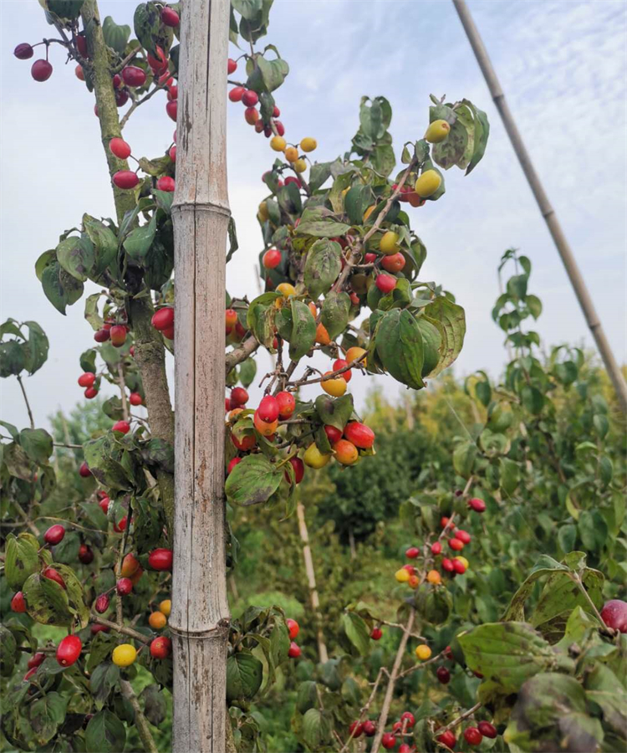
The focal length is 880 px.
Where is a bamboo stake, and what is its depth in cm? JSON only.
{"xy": [311, 582], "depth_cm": 246.7}
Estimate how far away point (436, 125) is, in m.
1.096
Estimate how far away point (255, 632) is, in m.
1.118
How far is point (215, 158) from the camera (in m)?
1.024
